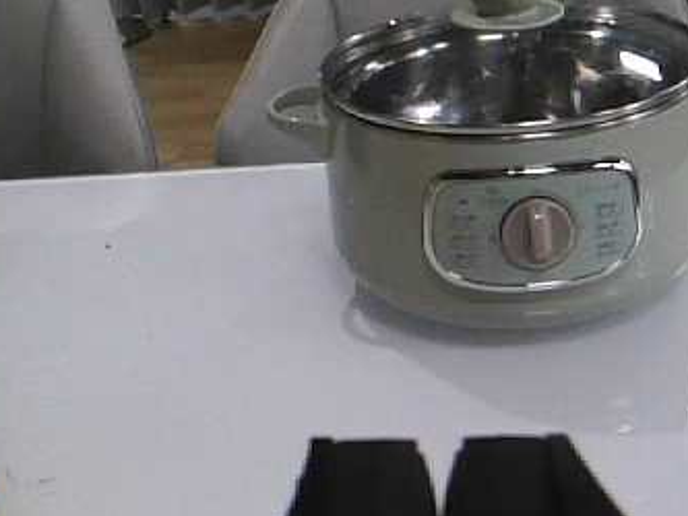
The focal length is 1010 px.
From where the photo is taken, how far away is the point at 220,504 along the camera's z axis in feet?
1.688

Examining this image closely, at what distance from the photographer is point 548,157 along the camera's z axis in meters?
0.529

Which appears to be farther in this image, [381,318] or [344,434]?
[381,318]

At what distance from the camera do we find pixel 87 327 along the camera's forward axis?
680mm

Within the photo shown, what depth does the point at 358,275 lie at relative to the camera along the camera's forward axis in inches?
24.83

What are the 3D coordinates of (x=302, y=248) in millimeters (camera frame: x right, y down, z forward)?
(-30, -7, 740)

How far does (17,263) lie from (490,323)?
375 millimetres

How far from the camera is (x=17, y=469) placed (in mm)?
559

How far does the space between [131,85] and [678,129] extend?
0.551m

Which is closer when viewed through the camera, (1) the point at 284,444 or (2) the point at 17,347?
(1) the point at 284,444

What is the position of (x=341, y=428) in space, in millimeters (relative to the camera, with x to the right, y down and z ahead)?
(-1, 92, 554)

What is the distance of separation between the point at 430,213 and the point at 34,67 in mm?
570

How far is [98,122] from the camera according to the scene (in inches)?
37.05

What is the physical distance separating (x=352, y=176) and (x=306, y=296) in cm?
11.9

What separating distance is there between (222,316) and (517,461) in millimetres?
573

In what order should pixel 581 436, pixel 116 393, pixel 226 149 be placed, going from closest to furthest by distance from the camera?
1. pixel 581 436
2. pixel 116 393
3. pixel 226 149

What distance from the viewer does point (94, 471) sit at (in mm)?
549

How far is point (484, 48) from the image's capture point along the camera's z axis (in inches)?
23.96

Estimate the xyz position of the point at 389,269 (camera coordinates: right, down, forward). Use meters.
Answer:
(0.027, 0.007, 0.597)

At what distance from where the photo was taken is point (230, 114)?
3.075ft

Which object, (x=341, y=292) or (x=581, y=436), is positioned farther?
(x=341, y=292)

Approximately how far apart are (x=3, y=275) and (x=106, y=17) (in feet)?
1.056

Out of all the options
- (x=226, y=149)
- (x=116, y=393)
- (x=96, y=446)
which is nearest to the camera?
(x=96, y=446)
